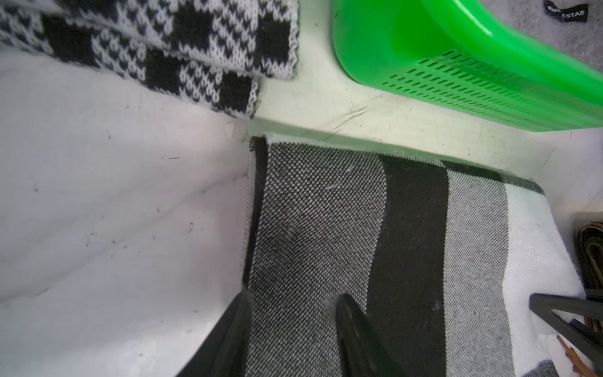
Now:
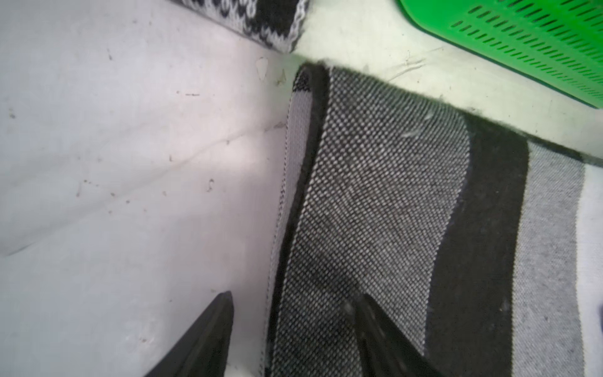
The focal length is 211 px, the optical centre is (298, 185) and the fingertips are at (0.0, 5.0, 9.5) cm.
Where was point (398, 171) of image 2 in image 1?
[326, 213]
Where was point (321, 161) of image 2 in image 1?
[264, 213]
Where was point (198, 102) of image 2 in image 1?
[178, 163]
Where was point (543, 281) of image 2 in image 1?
[471, 282]
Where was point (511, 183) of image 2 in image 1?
[431, 208]
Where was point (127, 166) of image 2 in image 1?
[124, 219]
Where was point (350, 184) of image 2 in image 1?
[289, 226]
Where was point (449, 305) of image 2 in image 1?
[385, 309]
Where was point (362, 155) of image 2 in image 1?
[295, 206]
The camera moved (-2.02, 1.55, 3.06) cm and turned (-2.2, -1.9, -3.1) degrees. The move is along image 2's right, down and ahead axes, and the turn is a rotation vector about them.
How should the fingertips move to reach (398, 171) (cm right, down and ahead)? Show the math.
In image 1: (326, 213)
Lens distortion: small
Without the rotation = (326, 213) rotated by (2.2, 1.9, 3.1) degrees = (332, 207)
Disparity in x = 332 - 398 = -66 px
Pixels from centre = 332 - 298 = 34 px
Depth = (focal length × move right - pixels from centre × move ahead) / disparity = (211 × (-2.02) - 34 × 3.06) / (-66) = (-426.22 - 104.04) / (-66) = -530.26 / (-66) = 8.0 cm
Right of the camera = (x - centre x) × depth / focal length = (398 - 298) × 8.0 / 211 = 3.8 cm
Down from the camera = (y - centre y) × depth / focal length = (171 - 185) × 8.0 / 211 = -0.5 cm
Offset = (right, down, depth) - fingertips = (3.8, -0.5, 8.0) - (0.0, 5.0, 9.5) = (3.8, -5.5, -1.5) cm
Between the fingers? no
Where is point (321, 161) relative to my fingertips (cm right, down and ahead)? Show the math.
In image 1: (264, 213)
Lens distortion: small
Without the rotation = (264, 213) rotated by (2.2, 1.9, 3.1) degrees = (270, 203)
Disparity in x = 270 - 321 = -51 px
Pixels from centre = 270 - 298 = -28 px
Depth = (focal length × move right - pixels from centre × move ahead) / disparity = (211 × (-2.02) - (-28) × 3.06) / (-51) = (-426.22 - (-85.68)) / (-51) = -340.54 / (-51) = 6.7 cm
Right of the camera = (x - centre x) × depth / focal length = (321 - 298) × 6.7 / 211 = 0.7 cm
Down from the camera = (y - centre y) × depth / focal length = (161 - 185) × 6.7 / 211 = -0.8 cm
Offset = (right, down, depth) - fingertips = (0.7, -0.8, 6.7) - (0.0, 5.0, 9.5) = (0.7, -5.8, -2.8) cm
Between the fingers? no
